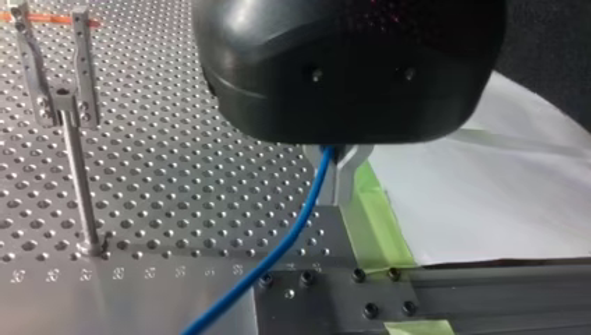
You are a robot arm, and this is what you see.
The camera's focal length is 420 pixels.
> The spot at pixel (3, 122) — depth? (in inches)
14.9 inches
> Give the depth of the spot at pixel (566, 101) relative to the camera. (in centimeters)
64.1 centimeters
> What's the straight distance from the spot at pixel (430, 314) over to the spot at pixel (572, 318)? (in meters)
0.125 meters
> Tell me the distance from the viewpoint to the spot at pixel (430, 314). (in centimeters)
32.3 centimeters
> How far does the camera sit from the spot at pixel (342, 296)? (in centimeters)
30.7 centimeters
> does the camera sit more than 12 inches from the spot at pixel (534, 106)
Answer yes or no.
yes
